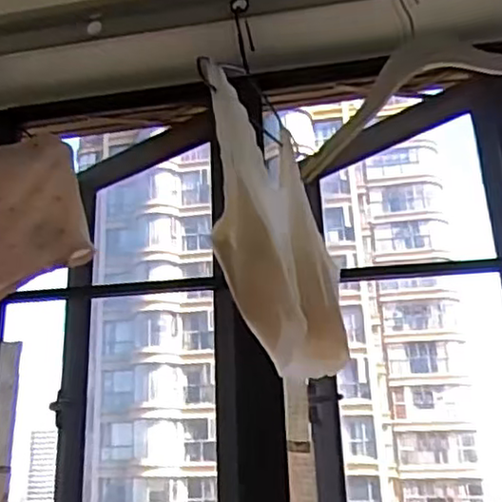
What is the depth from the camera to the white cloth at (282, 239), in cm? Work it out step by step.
Opposite edges: (201, 58), (318, 378)
True size across the line of sight: about 34.9 cm
Size in the image = sqrt((318 - 201)^2 + (378 - 58)^2) = 341 px
Focal length: about 670 px
Distance from the camera = focal length * true size / size in the image = 670 * 34.9 / 341 = 68.6 cm
